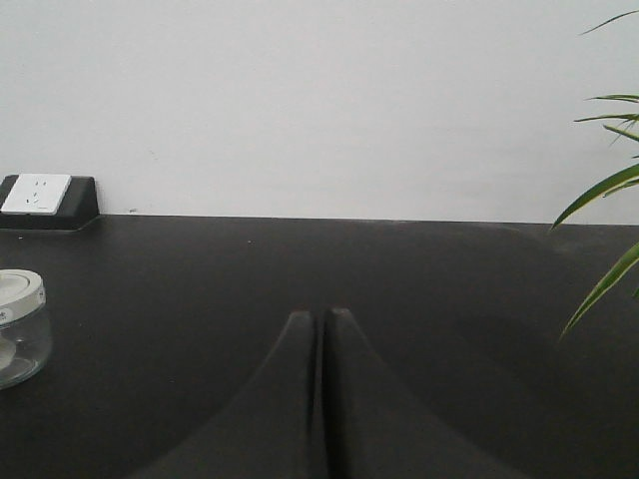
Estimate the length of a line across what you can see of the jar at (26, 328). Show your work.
True size ≈ 9.2 cm
Edges: (26, 270), (26, 379)
Size in the image = 379 - 270 = 109 px
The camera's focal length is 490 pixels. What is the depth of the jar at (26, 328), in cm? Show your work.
Depth = focal length · true size / size in the image = 490 · 9.2 / 109 = 41.4 cm
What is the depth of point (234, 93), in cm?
80.0
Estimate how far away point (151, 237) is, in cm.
75.6
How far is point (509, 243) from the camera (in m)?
0.775
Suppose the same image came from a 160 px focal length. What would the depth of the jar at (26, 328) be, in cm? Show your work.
Depth = focal length · true size / size in the image = 160 · 9.2 / 109 = 13.5 cm
